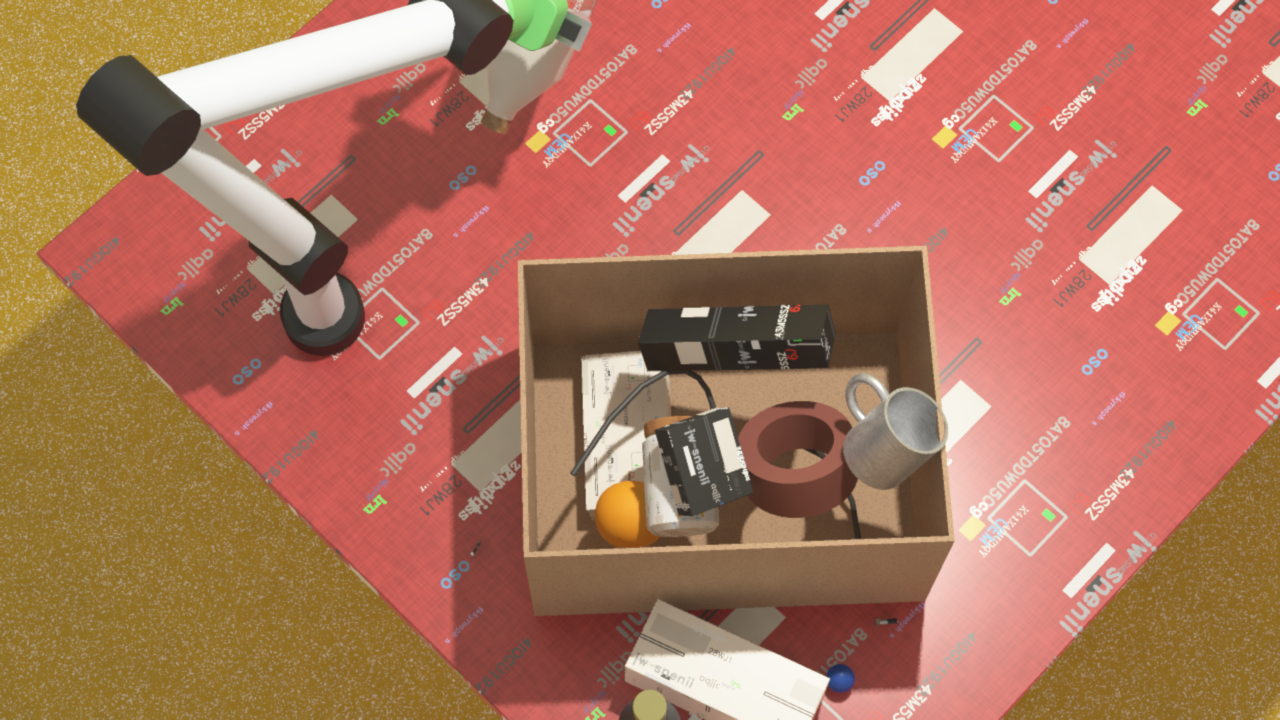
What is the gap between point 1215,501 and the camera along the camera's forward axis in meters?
3.07

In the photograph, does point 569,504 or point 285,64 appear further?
point 569,504

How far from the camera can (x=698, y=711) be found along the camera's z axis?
84.00 inches

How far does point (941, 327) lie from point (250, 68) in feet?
2.85

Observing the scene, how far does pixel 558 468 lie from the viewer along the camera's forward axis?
2.25m

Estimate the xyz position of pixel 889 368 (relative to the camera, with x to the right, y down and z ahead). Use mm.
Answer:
(266, 9, 2285)

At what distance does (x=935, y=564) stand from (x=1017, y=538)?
7.41 inches

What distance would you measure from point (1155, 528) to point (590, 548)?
23.07 inches

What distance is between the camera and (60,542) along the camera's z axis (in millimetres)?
3046

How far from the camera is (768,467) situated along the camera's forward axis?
6.823ft

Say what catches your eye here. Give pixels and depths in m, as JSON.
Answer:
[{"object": "box", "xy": [703, 461], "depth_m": 2.044}, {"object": "mug", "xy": [891, 434], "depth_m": 1.997}]

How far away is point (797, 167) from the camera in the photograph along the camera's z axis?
7.787 ft

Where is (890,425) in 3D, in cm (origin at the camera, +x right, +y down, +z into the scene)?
(23.4, 6.1, 200.0)

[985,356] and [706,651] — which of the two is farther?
[985,356]

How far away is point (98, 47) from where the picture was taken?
333.2 centimetres

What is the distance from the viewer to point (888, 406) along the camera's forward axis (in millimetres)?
2056

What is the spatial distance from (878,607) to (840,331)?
0.30 m
